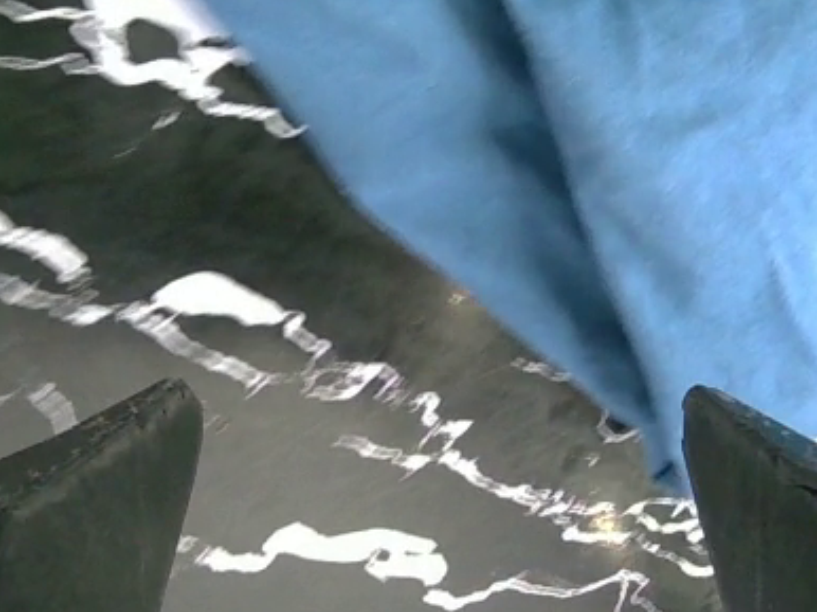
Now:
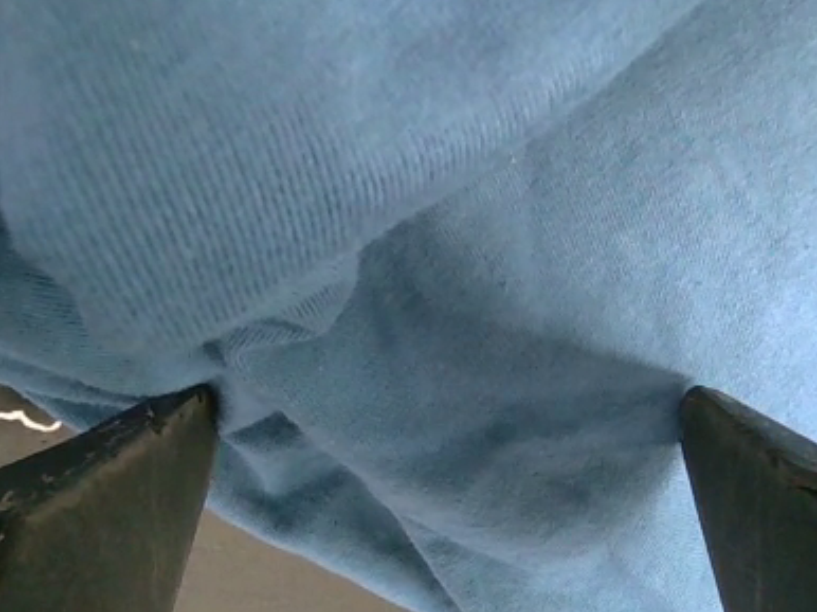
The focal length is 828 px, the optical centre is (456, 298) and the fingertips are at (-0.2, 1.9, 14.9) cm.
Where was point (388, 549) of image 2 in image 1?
[559, 298]
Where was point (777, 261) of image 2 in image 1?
out of view
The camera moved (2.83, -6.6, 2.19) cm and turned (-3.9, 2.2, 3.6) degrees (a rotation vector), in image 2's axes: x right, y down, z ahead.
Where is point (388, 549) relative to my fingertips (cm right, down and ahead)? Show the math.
Same point in image 1: (559, 298)
Lens distortion: small
With the camera's turn undone = (559, 298) rotated by (3.9, -2.2, -3.6) degrees = (525, 236)
Parallax in y = 236 - 549 = -313 px
Pixels from centre = 236 - 298 = -62 px
Depth = (focal length * move down - pixels from centre * move ahead) / parallax = (828 * (-6.6) - (-62) * 2.19) / (-313) = (-5464.8 - (-135.78)) / (-313) = -5329.02 / (-313) = 17.0 cm
Right of the camera = (x - centre x) * depth / focal length = (388 - 456) * 17.0 / 828 = -1.4 cm
Down from the camera = (y - centre y) * depth / focal length = (549 - 298) * 17.0 / 828 = 5.2 cm
Offset = (right, down, depth) - fingertips = (-1.4, 5.2, 17.0) - (-0.2, 1.9, 14.9) = (-1.2, 3.3, 2.1) cm
If I closed now, would that point be between the fingertips? no
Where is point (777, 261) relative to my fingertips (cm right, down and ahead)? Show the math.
Same point in image 1: out of view, so can't triangulate
Estimated depth ~ 13.7 cm
Right of the camera = (x - centre x) * depth / focal length = (777 - 456) * 13.7 / 828 = 5.3 cm
Down from the camera = (y - centre y) * depth / focal length = (261 - 298) * 13.7 / 828 = -0.6 cm
Offset = (right, down, depth) - fingertips = (5.3, -0.6, 13.7) - (-0.2, 1.9, 14.9) = (5.5, -2.5, -1.2) cm
If I closed now, would that point be between the fingertips? no
